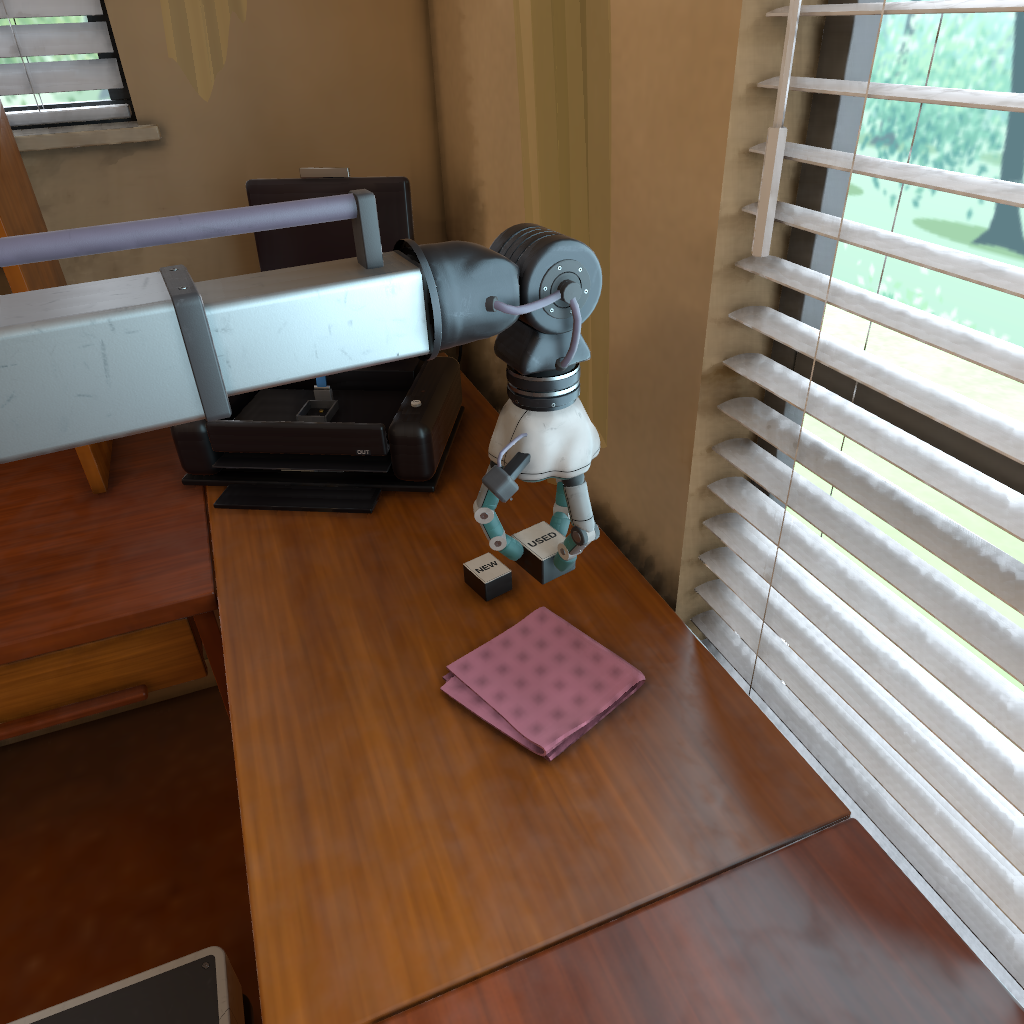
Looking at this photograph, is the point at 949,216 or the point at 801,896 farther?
the point at 949,216

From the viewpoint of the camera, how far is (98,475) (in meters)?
1.146

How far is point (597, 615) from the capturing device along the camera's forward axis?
88.7 centimetres

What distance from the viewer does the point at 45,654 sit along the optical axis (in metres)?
0.921

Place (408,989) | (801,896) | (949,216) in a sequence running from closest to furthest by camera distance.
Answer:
(408,989), (801,896), (949,216)

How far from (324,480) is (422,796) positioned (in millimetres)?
588

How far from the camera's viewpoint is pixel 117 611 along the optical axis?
925 mm

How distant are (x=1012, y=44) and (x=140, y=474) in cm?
350.3

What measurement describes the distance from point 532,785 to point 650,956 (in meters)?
0.175

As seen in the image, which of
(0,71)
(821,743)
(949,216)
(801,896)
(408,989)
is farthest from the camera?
(949,216)

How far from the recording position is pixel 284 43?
125.9cm

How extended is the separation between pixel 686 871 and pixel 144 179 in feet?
4.358

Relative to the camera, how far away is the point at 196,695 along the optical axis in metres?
1.834

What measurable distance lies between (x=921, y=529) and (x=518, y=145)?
0.794 m

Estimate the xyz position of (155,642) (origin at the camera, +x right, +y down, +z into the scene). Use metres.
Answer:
(-0.457, 0.167, 0.968)

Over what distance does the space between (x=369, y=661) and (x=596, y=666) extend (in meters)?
0.250

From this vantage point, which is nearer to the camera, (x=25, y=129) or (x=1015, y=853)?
(x=1015, y=853)

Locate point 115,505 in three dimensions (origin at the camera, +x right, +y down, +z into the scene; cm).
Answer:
(-59.4, -1.0, 113.1)

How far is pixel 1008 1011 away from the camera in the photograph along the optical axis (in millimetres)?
527

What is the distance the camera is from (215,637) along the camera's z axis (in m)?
0.996

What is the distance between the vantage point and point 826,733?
2.645 ft

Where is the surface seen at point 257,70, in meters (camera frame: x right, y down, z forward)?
(-0.426, -0.738, 1.264)

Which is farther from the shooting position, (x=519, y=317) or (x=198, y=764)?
(x=198, y=764)
